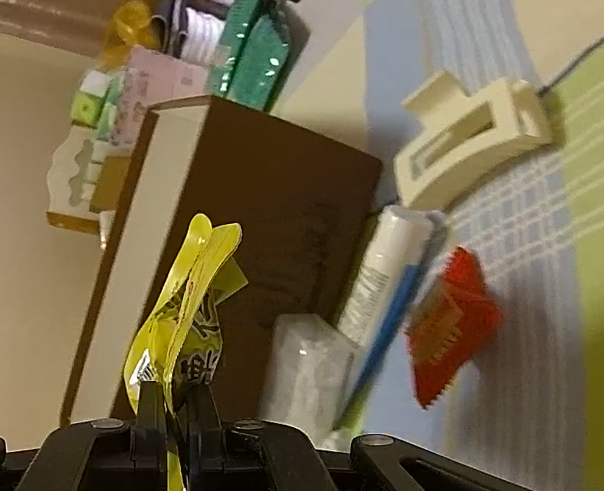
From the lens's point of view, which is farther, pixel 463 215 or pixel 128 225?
pixel 128 225

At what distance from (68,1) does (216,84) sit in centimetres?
140.4

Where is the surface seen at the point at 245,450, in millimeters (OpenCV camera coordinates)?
(-9, 35, 97)

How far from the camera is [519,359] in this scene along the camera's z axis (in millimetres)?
231

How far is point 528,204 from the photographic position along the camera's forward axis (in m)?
0.25

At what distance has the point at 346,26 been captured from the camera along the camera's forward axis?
0.46 m

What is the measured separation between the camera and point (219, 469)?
9.0 cm

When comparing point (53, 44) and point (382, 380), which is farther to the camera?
point (53, 44)

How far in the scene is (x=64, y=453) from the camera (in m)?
0.08

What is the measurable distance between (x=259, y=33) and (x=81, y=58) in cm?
170.9

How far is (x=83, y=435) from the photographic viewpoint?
88mm

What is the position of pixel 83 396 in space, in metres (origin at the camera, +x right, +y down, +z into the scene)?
(-0.223, 0.159, 0.564)

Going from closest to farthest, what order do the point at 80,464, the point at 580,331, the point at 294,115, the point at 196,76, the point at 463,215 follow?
the point at 80,464 < the point at 580,331 < the point at 463,215 < the point at 294,115 < the point at 196,76

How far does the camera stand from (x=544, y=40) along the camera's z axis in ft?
0.83

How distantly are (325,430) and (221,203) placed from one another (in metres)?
0.14

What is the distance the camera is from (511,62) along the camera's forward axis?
275mm

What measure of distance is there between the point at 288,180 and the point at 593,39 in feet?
0.63

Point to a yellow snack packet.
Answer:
[188,312]
